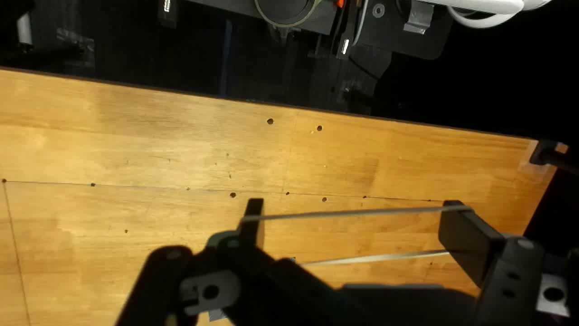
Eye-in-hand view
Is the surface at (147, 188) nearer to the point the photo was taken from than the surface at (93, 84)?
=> nope
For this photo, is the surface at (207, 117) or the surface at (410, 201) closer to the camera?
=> the surface at (207, 117)
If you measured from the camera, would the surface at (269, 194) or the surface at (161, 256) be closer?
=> the surface at (161, 256)
